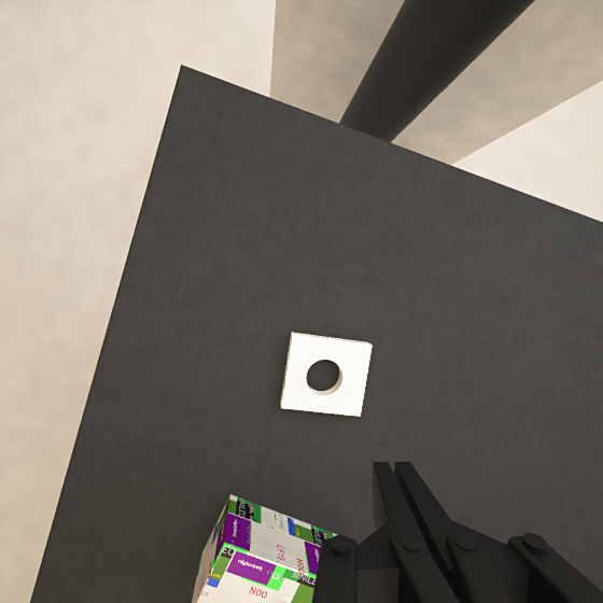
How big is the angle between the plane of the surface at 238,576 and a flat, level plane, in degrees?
About 0 degrees.

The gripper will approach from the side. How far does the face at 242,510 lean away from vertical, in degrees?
About 0 degrees.

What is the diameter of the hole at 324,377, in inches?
About 1 inch.

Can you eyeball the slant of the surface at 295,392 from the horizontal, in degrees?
About 0 degrees.

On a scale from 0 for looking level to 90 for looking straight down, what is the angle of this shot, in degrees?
About 82 degrees.

